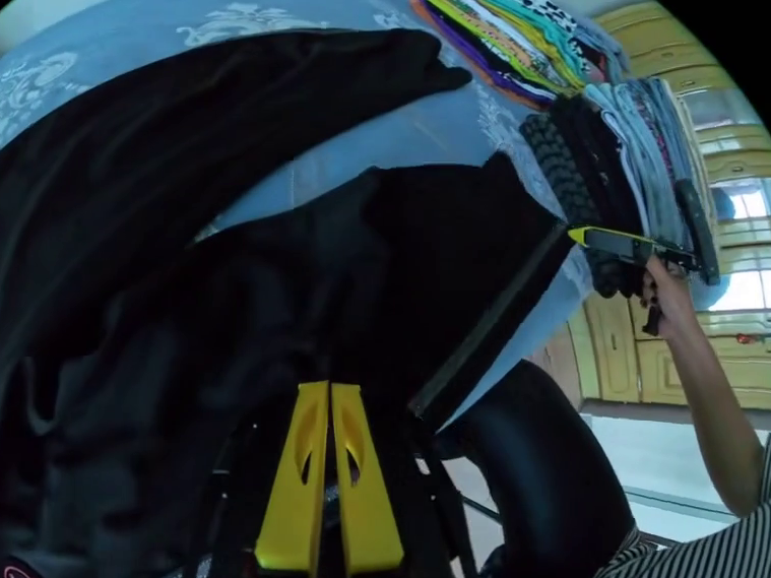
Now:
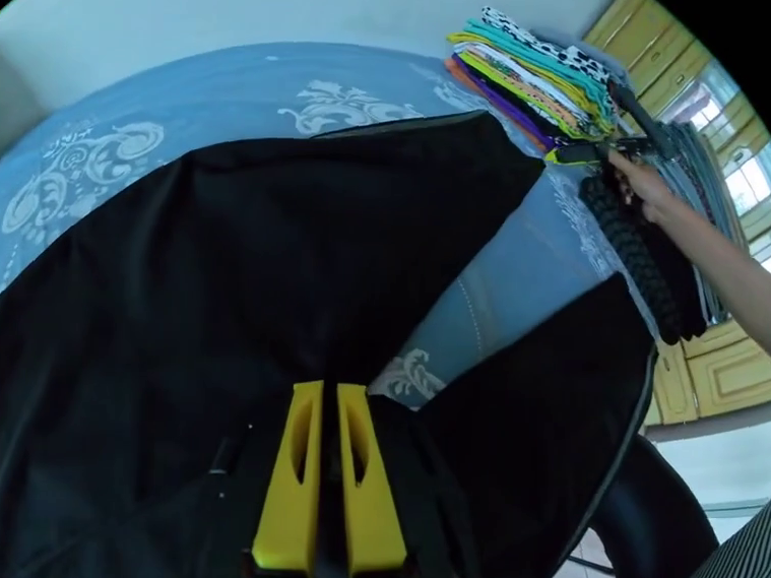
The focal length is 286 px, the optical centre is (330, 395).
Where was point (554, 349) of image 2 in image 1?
[396, 225]
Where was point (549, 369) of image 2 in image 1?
[381, 240]
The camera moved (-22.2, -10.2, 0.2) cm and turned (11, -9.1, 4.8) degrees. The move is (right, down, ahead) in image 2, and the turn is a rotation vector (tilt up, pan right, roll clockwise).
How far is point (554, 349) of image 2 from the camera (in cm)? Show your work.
Match in image 1: (396, 225)
Lens distortion: too large to triangulate
Estimated depth ≈ 36.6 cm
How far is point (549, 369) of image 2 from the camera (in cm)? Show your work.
Match in image 1: (381, 240)
Lens distortion: too large to triangulate
Estimated depth ≈ 35.4 cm
